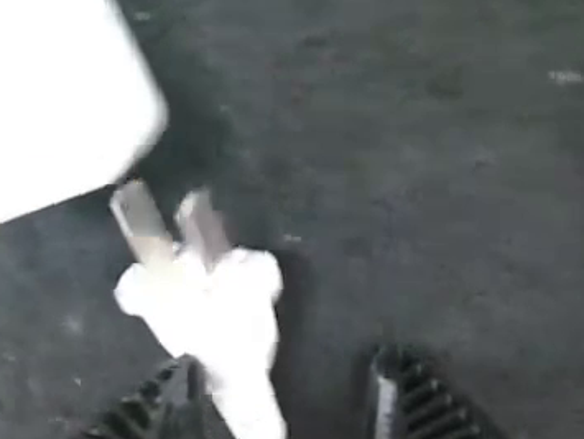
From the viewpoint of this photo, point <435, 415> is 4.2 inches away.
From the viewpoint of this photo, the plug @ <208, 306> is 4.3 inches away.
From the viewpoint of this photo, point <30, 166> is 3.3 inches away.
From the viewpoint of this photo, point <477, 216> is 4.1 inches away.
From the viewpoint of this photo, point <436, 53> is 3.7 inches away.
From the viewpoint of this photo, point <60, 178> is 3.4 inches away.
